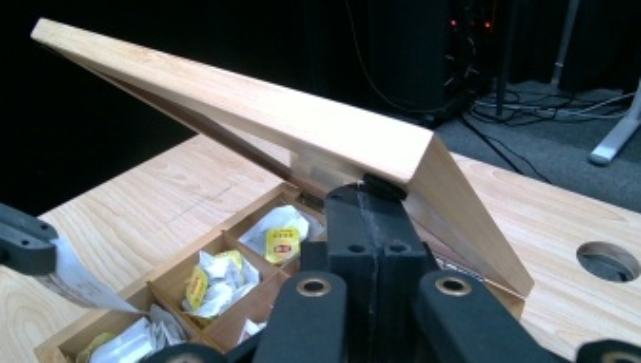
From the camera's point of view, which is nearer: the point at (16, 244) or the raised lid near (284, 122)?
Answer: raised lid near (284, 122)
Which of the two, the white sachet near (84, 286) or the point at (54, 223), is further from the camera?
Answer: point at (54, 223)
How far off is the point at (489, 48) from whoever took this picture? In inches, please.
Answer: 79.8
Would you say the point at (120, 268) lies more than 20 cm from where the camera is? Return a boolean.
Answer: True
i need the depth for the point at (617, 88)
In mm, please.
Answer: 1970
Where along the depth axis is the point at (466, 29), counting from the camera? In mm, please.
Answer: 1804
